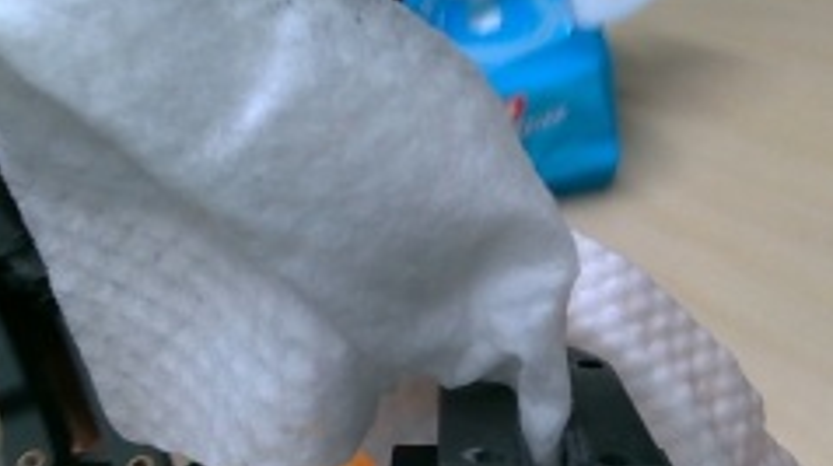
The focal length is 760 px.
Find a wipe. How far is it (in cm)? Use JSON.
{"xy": [288, 204], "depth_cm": 7.9}
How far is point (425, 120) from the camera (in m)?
0.08
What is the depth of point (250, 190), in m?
0.08
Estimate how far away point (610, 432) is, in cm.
8.2
